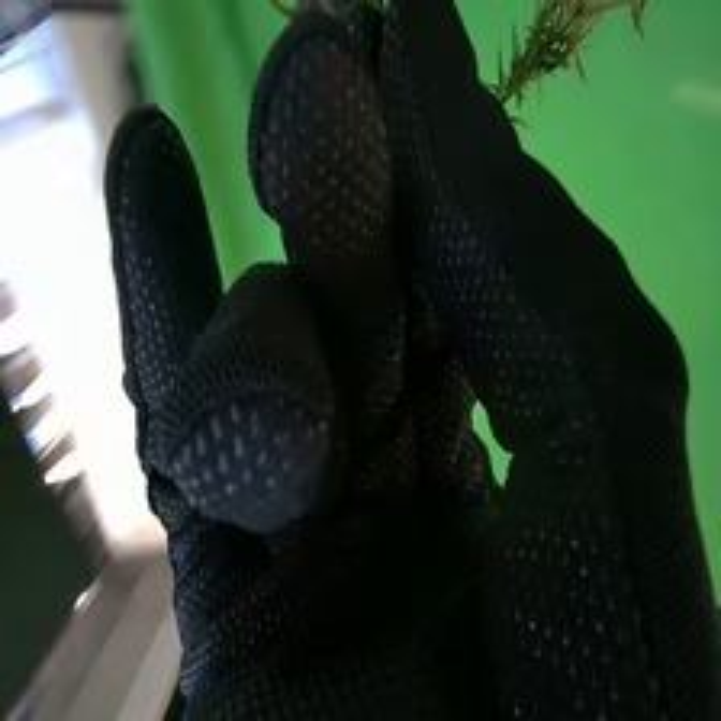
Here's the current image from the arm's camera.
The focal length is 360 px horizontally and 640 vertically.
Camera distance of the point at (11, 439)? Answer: Roughly 52 centimetres
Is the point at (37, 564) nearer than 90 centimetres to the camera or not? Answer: Yes
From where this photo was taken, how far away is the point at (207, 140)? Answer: Roughly 88 centimetres
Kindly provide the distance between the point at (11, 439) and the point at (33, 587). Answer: Roughly 12 centimetres
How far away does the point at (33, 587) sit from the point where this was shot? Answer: Roughly 52 centimetres
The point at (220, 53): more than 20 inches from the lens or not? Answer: Yes
